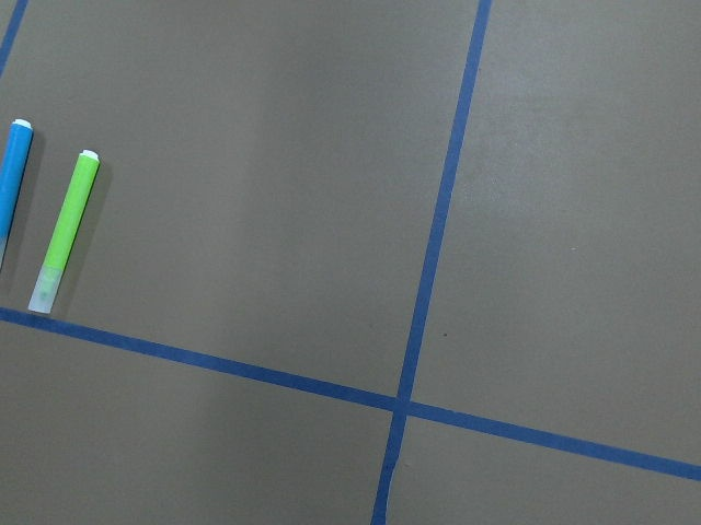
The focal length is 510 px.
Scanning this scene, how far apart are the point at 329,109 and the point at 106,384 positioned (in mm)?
276

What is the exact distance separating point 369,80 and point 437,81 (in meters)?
0.06

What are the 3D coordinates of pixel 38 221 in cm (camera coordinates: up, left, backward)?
(3.2, 25.4, -41.0)

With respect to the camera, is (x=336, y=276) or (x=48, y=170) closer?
(x=336, y=276)

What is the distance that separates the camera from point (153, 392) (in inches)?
14.95

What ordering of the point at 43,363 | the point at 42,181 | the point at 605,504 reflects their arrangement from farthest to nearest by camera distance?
the point at 42,181
the point at 43,363
the point at 605,504

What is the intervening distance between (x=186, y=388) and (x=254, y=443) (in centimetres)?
6.5

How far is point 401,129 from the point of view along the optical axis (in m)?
0.41

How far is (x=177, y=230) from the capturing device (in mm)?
401

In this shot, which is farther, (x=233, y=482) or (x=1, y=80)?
(x=1, y=80)

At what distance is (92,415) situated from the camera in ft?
1.25

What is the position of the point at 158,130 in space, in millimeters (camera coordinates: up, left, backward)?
(108, 159, -418)

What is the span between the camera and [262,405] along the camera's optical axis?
373mm

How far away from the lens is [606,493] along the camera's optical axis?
0.35 metres

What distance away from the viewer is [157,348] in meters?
0.39

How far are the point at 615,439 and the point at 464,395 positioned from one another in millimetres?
107

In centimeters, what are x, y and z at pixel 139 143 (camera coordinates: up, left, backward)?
(9.7, 17.4, -41.7)

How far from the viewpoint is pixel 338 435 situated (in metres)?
0.37

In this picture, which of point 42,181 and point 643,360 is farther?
point 42,181

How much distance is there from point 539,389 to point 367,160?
21.5 cm

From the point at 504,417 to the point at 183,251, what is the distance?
272 mm

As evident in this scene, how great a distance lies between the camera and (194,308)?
15.32 inches

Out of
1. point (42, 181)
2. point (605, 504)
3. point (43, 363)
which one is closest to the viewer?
point (605, 504)
